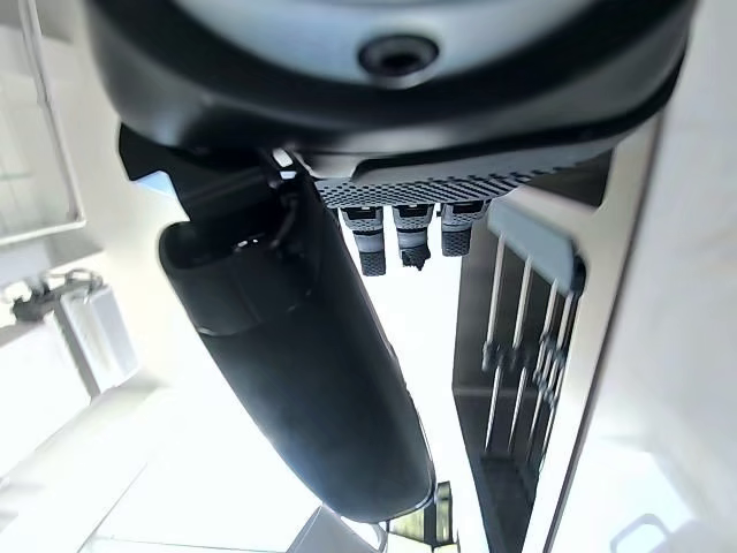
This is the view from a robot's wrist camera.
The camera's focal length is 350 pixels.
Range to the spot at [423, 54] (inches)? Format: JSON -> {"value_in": 1.7}
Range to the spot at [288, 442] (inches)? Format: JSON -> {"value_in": 3.1}
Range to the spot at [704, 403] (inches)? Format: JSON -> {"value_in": 4.2}
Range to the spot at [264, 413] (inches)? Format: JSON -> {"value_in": 3.0}
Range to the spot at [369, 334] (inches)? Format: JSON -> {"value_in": 3.0}
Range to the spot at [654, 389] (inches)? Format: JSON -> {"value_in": 5.0}
